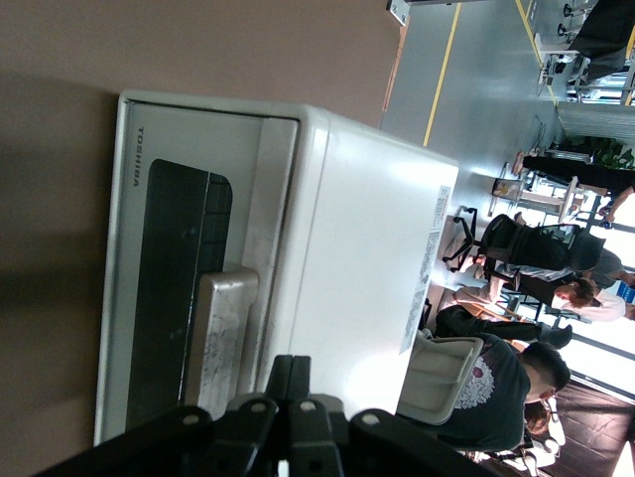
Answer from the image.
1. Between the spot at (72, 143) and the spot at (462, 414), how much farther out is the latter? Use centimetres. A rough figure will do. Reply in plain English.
110 cm behind.
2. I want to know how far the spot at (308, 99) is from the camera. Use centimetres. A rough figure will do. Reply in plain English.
46 cm from the camera.
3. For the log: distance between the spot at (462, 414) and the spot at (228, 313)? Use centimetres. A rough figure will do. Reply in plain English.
Best guess: 145 cm.
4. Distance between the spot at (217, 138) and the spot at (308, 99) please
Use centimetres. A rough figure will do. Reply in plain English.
That's roughly 28 cm.
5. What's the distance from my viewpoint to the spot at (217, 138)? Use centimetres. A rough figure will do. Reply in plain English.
About 21 cm.
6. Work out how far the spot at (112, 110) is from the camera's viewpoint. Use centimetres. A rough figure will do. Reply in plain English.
It's about 29 cm away.
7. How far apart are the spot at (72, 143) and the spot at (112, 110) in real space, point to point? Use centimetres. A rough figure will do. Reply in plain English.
roughly 4 cm
